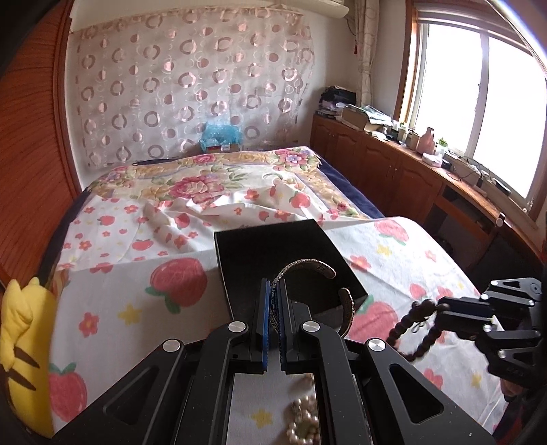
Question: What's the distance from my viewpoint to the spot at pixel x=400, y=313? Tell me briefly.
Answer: The z-distance from the camera to the spot at pixel x=400, y=313 is 0.227 m.

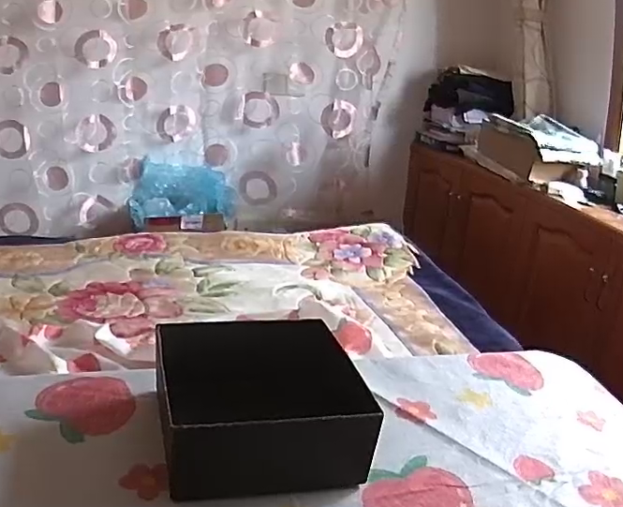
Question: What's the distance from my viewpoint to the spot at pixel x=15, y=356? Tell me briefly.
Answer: The z-distance from the camera to the spot at pixel x=15, y=356 is 0.895 m.

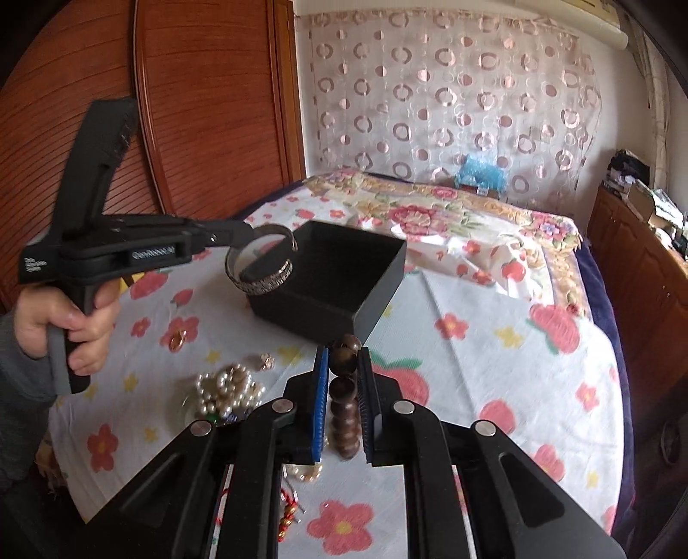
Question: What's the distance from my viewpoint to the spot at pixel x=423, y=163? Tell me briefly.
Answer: The z-distance from the camera to the spot at pixel x=423, y=163 is 1.808 m.

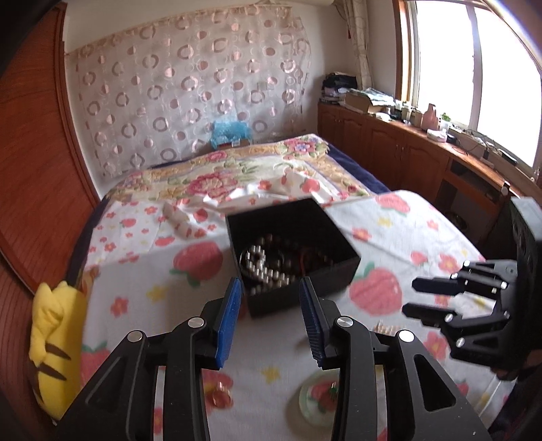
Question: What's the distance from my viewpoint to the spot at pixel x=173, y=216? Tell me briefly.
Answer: The z-distance from the camera to the spot at pixel x=173, y=216 is 0.804 m.

